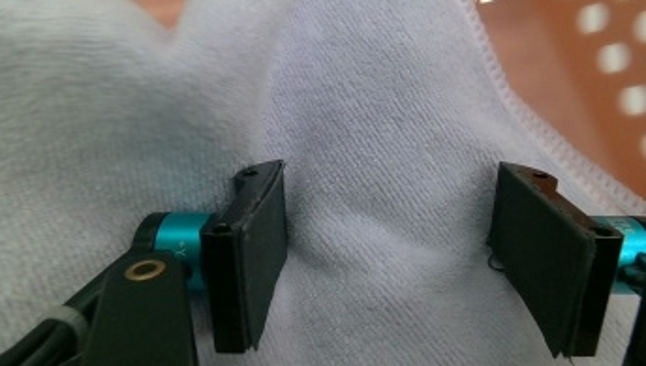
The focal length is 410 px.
From the spot at (x=331, y=15), how far is the spot at (x=314, y=216), in centimeters?
about 5.8 centimetres

Guess how far the spot at (x=455, y=109) is from the lens. [centimeters]
about 11.2 centimetres

Which of the spot at (x=466, y=23) and the spot at (x=314, y=216) is at the front, depth-wise?
the spot at (x=314, y=216)

What's the camera depth reading for the spot at (x=391, y=301), in centimeters?
about 9.4 centimetres

The spot at (x=331, y=15) — depth, in centimeters?
about 11.6 centimetres

Now find how far the spot at (x=430, y=49) is from the spot at (x=466, y=23). [centimeters]
about 2.1 centimetres

Work out how far the spot at (x=455, y=109) is from the spot at (x=292, y=44). [centimeters]
about 4.9 centimetres

